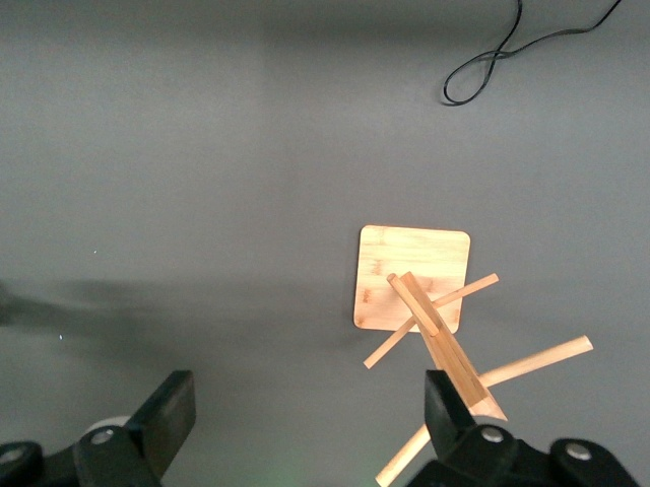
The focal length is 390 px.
> I'd like the distance from the camera to the spot at (x=311, y=52). No need to be exact.
539 millimeters
> How far is the spot at (x=250, y=168) from me, looking through this camera? No need to be exact.
572 millimeters
> depth of the spot at (x=188, y=159)
No need to be exact.
572 millimeters
> What distance is there between the spot at (x=311, y=52) and the spot at (x=45, y=156)? No need to be exact.
421 millimeters
> The spot at (x=102, y=30) vs the spot at (x=204, y=412): is the first one farther from the camera?
No
